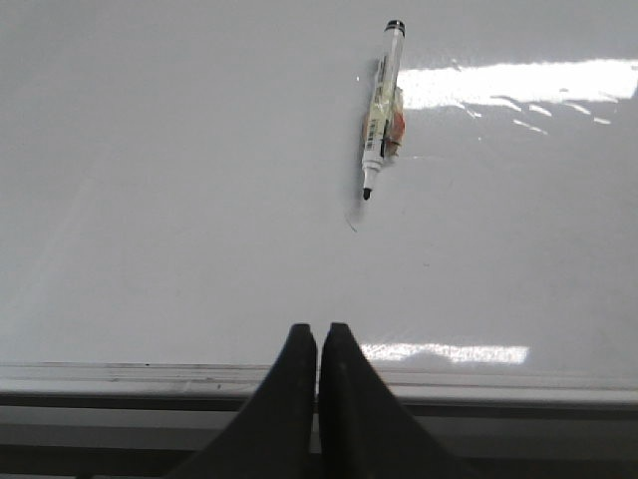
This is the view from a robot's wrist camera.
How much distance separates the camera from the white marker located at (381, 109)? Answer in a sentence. From where the picture was taken, the white marker located at (381, 109) is about 346 mm away.
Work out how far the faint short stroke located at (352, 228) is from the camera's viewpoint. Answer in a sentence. The range from the camera to the faint short stroke located at (352, 228) is 345 mm.
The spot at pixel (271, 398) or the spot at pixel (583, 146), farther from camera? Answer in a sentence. Given the spot at pixel (271, 398) and the spot at pixel (583, 146), the farther one from the lens is the spot at pixel (583, 146).
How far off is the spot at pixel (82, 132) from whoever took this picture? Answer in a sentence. The camera is separated from the spot at pixel (82, 132) by 369 mm.
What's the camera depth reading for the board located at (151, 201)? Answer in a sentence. The board located at (151, 201) has a depth from the camera of 351 mm.
